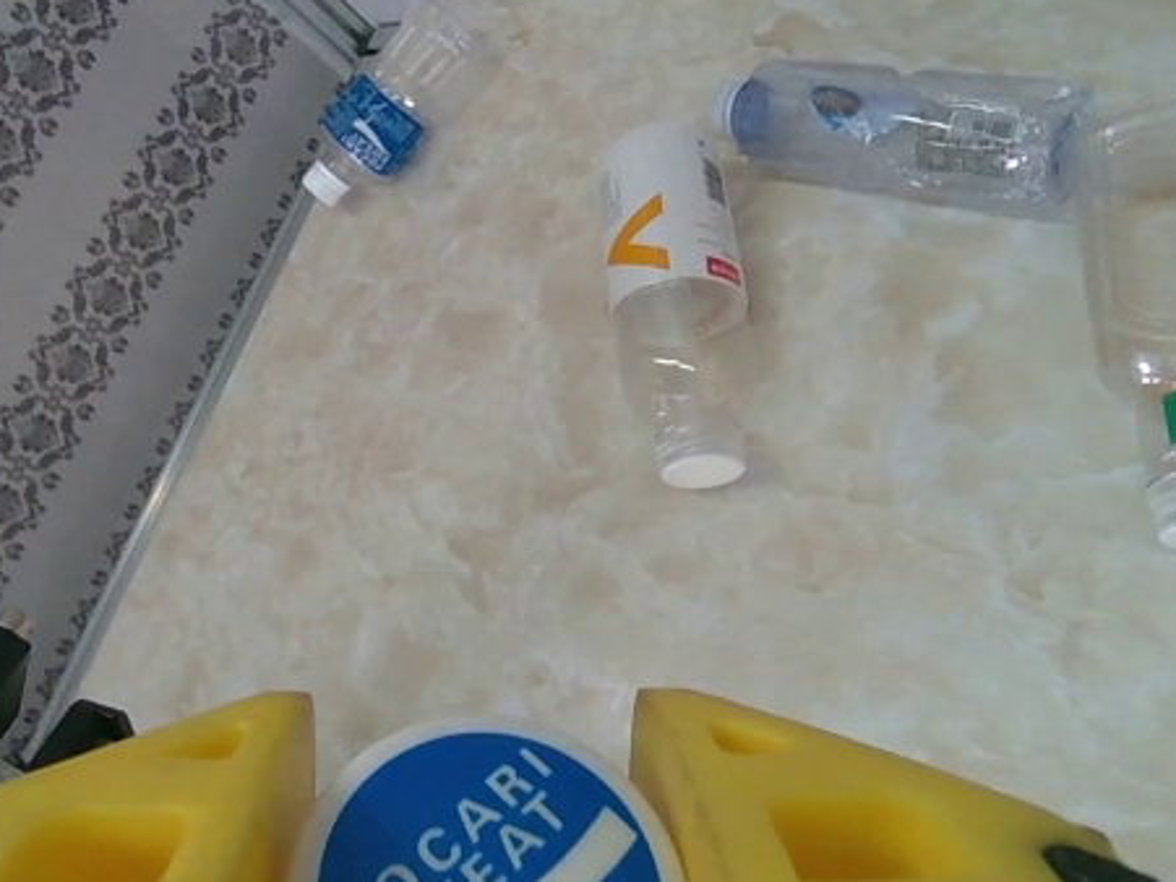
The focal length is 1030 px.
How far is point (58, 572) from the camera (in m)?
0.819
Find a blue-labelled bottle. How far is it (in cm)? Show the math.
Pixel: (436, 66)
Edges: (313, 193), (466, 30)
Span in pixels = √((466 - 313)² + (193 - 30)²) = 224 px
True span ≈ 16.7 cm
Depth = focal length × true span / span in pixels = 1030 × 16.7 / 224 = 76.8 cm
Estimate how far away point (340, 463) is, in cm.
66.8
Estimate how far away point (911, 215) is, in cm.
49.2
